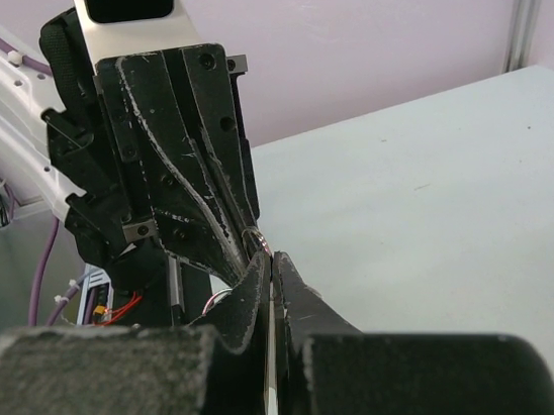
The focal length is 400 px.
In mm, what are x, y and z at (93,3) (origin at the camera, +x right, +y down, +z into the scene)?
(-87, -97, 187)

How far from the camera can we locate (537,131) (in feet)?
1.995

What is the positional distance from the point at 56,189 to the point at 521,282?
0.488 m

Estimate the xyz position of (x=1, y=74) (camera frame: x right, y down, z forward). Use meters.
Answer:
(-0.226, -0.109, 0.322)

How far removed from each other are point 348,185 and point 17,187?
0.567 meters

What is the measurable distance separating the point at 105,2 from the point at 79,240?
29.0 centimetres

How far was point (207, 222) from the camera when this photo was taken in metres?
0.191

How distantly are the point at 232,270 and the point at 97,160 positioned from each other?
189mm

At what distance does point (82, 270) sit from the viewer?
56.0cm

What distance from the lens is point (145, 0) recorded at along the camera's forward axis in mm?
195

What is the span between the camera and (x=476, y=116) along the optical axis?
673mm

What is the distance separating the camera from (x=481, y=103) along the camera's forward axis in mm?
703

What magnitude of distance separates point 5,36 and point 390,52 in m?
0.612

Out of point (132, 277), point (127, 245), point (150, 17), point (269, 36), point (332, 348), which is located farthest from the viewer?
point (269, 36)

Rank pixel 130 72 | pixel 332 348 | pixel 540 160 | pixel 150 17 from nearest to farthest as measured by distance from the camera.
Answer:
1. pixel 332 348
2. pixel 130 72
3. pixel 150 17
4. pixel 540 160

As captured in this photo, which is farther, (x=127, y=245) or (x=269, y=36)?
(x=269, y=36)

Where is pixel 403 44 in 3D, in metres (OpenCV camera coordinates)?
(0.234, -0.301, 0.733)

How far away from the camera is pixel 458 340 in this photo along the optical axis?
0.034 m

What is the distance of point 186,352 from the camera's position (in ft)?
0.108

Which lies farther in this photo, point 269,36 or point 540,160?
point 269,36

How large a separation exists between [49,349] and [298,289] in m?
0.075

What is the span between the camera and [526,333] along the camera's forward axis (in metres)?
0.368

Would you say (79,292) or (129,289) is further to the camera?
(79,292)
